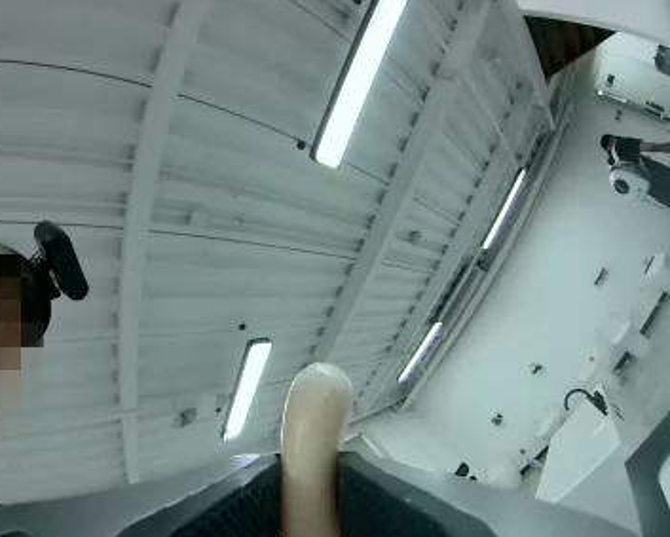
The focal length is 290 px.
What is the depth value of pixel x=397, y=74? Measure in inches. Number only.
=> 80.4
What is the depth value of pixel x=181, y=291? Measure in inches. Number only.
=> 66.3
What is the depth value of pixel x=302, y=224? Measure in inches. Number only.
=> 83.6
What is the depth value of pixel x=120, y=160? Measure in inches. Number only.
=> 45.8
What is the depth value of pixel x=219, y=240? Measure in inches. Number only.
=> 68.1
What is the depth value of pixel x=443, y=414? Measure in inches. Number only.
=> 196.9
